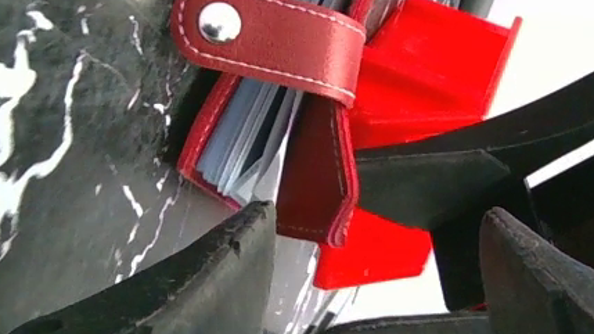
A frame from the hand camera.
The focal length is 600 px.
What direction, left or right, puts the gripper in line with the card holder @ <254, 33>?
For the card holder @ <254, 33>, it's left.
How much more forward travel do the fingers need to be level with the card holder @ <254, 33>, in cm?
Around 3.0 centimetres to go.
